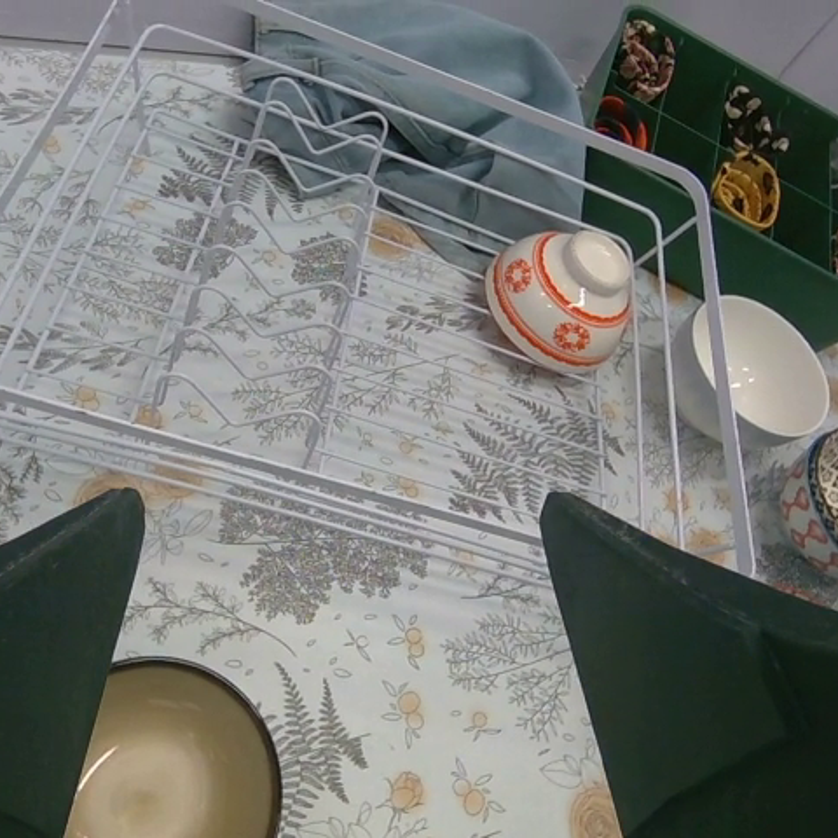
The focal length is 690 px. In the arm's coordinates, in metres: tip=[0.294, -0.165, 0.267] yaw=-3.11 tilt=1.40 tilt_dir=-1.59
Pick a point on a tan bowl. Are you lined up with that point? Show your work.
Tan bowl: at (180, 758)
Where the gripper would land if lowered straight down: (199, 682)
Offset right in the picture ~ -0.005 m
Offset up in the picture ~ -0.037 m
Picture right, in the arm's axes = (cos(yaw), sin(yaw)) = (cos(-3.11), sin(-3.11)) = (-1.000, -0.032)
Picture up, in the arm's axes = (-sin(yaw), cos(yaw)) = (0.032, -1.000)
Move = offset right * picture right + offset up * picture up = -0.005 * (-1.000, -0.032) + (-0.037) * (0.032, -1.000) = (0.004, 0.037) m
Target = tip + move = (0.294, -0.165) + (0.004, 0.037) = (0.298, -0.128) m
Distance to move = sqrt(0.004**2 + 0.037**2) = 0.037 m
Lined up (within 0.02 m)? 0.037 >= 0.02, so no
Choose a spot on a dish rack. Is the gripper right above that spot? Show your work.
Dish rack: at (205, 323)
Where the gripper would land if lowered straight down: (199, 682)
Offset right in the picture ~ -0.022 m
Offset up in the picture ~ 0.220 m
Picture right, in the arm's axes = (cos(yaw), sin(yaw)) = (cos(-3.11), sin(-3.11)) = (-1.000, -0.032)
Picture up, in the arm's axes = (-sin(yaw), cos(yaw)) = (0.032, -1.000)
Move = offset right * picture right + offset up * picture up = -0.022 * (-1.000, -0.032) + 0.220 * (0.032, -1.000) = (0.029, -0.219) m
Target = tip + move = (0.294, -0.165) + (0.029, -0.219) = (0.323, -0.384) m
Distance to move = sqrt(0.029**2 + (-0.219)**2) = 0.221 m
Lined up (within 0.02 m)? 0.221 >= 0.02, so no
